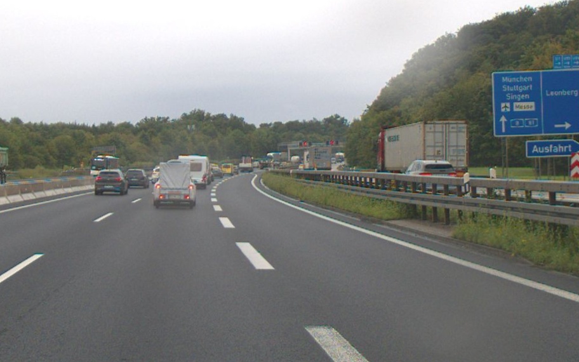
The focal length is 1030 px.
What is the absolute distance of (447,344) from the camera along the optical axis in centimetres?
945

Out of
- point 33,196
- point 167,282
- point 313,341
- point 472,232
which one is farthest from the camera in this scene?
point 33,196

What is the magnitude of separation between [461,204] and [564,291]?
12.0 metres

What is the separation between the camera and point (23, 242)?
21104mm

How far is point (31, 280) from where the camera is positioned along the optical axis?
557 inches

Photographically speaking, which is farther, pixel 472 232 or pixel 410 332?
pixel 472 232

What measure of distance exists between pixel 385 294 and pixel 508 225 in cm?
737

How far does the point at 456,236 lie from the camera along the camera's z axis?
2413 centimetres

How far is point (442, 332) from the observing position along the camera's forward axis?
10.0m

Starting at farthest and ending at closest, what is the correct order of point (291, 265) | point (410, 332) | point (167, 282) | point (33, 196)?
point (33, 196) → point (291, 265) → point (167, 282) → point (410, 332)

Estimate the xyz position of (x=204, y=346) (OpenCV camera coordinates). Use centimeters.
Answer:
(-76, 140, 907)

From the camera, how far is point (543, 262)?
18.5 metres

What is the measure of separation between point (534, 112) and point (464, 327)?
61682mm

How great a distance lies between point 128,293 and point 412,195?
19541 mm

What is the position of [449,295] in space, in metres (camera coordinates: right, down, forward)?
(1.99, 1.36, 13.09)

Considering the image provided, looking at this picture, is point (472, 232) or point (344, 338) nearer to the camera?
point (344, 338)

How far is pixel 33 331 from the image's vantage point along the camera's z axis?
9.55m

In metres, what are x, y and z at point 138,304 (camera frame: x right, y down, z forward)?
(-1.73, 1.35, 11.69)

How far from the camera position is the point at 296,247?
2070 centimetres

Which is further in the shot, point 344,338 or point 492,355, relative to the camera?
point 344,338

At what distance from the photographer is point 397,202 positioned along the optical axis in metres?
33.4

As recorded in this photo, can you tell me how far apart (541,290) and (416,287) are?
64.0 inches

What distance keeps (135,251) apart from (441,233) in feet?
29.2
